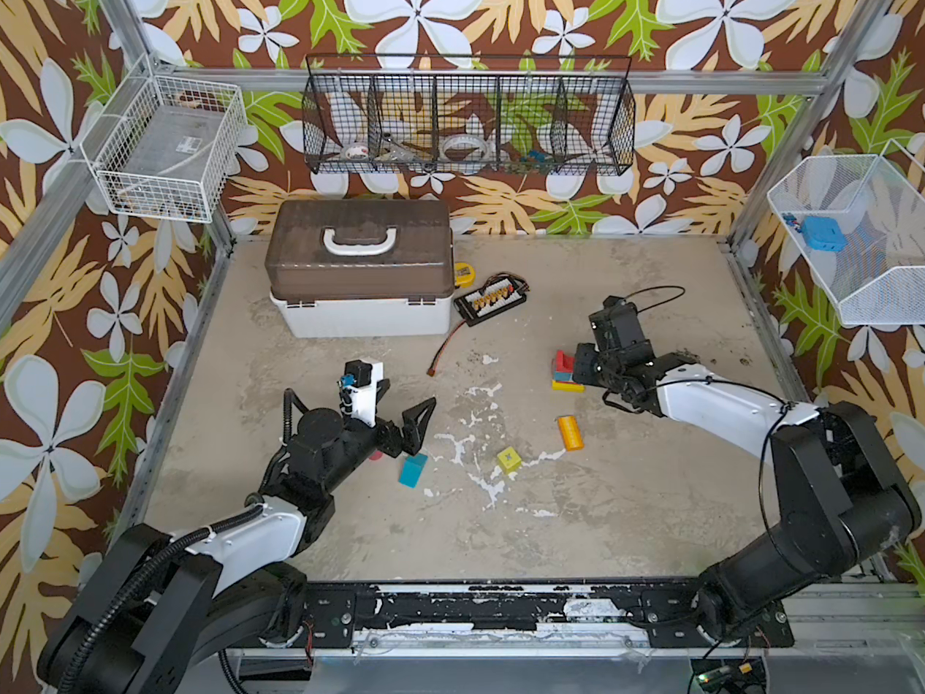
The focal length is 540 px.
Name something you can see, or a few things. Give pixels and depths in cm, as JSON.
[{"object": "white mesh basket", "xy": [910, 252], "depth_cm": 78.6}, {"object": "black charging board", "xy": [502, 291], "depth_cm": 111.0}, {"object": "blue object in basket", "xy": [823, 233], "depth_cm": 87.6}, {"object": "black base rail", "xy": [595, 612], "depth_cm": 76.4}, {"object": "yellow green cube block", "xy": [508, 459], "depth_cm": 87.6}, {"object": "white wire basket", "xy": [166, 146], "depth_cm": 87.3}]
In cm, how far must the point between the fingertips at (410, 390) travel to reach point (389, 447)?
10.7
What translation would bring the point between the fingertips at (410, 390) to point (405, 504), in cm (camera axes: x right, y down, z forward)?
-1.0, 18.8, 2.3
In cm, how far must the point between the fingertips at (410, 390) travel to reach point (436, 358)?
19.0
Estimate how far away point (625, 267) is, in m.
1.186
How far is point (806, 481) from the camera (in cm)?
45.7
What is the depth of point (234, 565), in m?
0.514
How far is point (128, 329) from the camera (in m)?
0.902
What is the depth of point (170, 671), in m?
0.429
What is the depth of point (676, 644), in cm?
73.4
